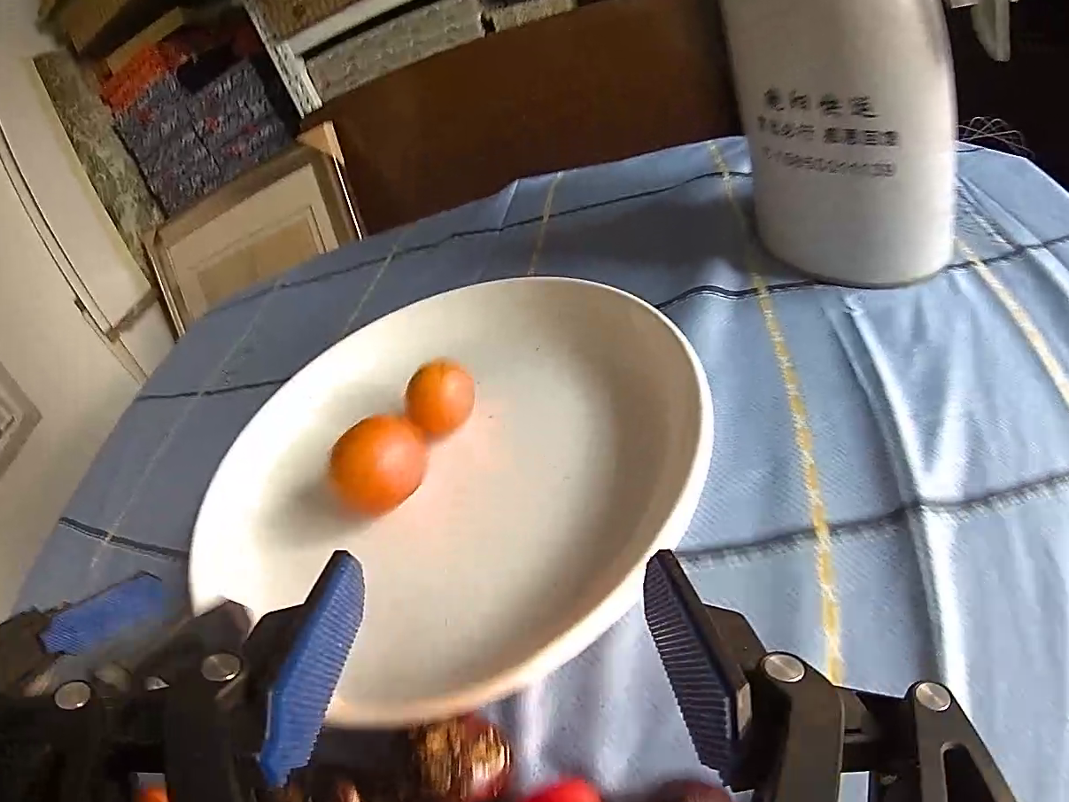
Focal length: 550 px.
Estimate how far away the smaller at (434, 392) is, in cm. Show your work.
Actual span ≈ 3.6 cm
Endpoints: (414, 372), (465, 423)
Span in pixels = √((465 - 414)² + (423 - 372)²) = 72 px
Distance from the camera = focal length × actual span / span in pixels = 550 × 3.6 / 72 = 27.5 cm
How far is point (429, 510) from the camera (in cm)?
25.1
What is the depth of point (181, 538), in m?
0.32
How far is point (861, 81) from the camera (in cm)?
18.5
